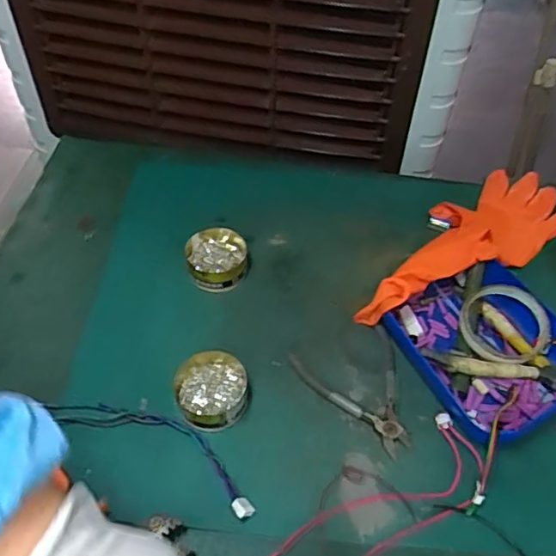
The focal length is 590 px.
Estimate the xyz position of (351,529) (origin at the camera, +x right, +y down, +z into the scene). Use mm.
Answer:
(60, 206, 478)

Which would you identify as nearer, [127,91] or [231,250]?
[231,250]

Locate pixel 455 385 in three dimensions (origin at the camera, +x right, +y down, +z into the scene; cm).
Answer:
(16.8, 10.2, 55.3)

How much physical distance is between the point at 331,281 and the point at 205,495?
26.7 centimetres

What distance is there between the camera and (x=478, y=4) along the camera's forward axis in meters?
0.792

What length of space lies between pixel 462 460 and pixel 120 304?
37.4cm

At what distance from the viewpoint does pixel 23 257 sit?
65.3 centimetres

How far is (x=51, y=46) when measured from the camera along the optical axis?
0.913m

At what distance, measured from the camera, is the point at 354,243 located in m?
0.693

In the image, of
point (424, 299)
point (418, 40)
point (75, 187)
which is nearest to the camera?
point (424, 299)

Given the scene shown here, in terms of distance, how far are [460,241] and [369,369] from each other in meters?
0.176

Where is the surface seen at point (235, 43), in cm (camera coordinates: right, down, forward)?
(-6.1, -33.5, 85.1)

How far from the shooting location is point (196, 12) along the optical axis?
32.79 inches

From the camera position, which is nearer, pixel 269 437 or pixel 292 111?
pixel 269 437

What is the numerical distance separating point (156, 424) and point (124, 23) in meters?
0.609

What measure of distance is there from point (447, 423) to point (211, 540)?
23.3 cm

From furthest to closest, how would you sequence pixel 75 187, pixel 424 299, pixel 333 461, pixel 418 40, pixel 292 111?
pixel 292 111 → pixel 418 40 → pixel 75 187 → pixel 424 299 → pixel 333 461

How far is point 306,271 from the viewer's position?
0.661 metres

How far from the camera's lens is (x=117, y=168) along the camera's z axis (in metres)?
0.751

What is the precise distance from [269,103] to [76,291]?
44.2 centimetres

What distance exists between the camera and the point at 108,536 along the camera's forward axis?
0.338 meters

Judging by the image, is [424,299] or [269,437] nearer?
[269,437]

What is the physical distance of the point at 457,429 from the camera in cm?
53.2
